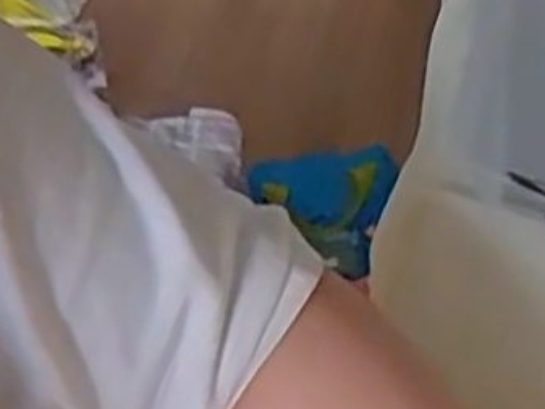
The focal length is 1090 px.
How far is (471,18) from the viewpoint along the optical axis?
0.578m

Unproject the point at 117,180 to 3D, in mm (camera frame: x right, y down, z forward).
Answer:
(-47, -8, 337)

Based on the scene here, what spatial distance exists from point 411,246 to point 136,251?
0.186m

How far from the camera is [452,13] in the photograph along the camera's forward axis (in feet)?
1.926

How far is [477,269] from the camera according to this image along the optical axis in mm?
474

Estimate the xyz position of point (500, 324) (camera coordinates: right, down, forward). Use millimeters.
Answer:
(97, 51, 456)

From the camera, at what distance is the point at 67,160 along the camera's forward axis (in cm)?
32.5

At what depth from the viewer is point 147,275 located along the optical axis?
343 mm

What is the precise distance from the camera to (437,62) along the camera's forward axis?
0.554 m

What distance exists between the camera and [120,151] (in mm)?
338

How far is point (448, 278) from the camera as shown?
477mm

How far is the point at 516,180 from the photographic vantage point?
485mm

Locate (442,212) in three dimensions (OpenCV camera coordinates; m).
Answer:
(0.078, 0.004, 0.497)
